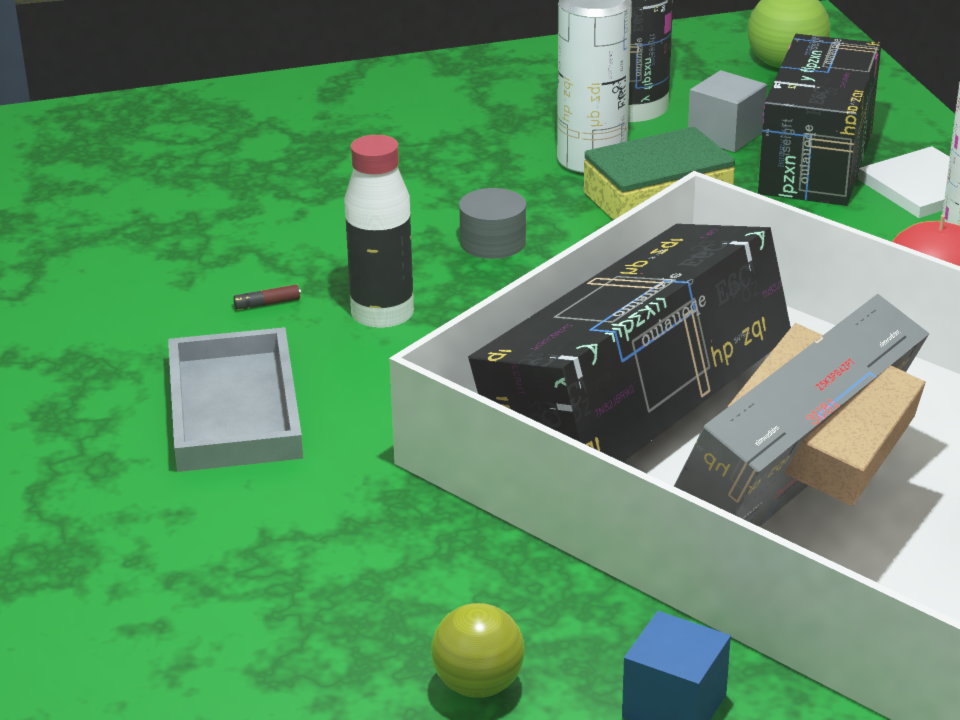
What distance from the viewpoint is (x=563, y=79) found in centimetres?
143.0

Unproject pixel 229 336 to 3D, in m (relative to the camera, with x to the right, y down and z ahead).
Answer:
(-0.161, -0.015, 1.247)

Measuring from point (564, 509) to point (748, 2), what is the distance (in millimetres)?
3145

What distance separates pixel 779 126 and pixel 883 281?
20.8cm

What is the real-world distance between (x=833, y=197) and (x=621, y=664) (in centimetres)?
52.8

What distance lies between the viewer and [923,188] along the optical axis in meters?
1.420

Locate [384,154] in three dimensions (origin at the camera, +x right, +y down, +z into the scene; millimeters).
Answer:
(-60, -130, 1226)

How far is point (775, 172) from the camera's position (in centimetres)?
142.1

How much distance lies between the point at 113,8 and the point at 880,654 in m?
3.387

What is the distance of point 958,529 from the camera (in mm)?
1093

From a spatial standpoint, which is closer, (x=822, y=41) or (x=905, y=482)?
(x=905, y=482)

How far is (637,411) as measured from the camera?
1.119 meters

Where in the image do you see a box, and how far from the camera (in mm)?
(792, 410), 1036 mm

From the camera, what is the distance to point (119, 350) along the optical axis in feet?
4.159

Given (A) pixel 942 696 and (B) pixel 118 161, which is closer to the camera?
(A) pixel 942 696

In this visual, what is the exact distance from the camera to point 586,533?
1.067 meters

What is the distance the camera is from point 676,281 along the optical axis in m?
1.151

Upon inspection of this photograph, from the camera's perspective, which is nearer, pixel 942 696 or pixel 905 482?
pixel 942 696
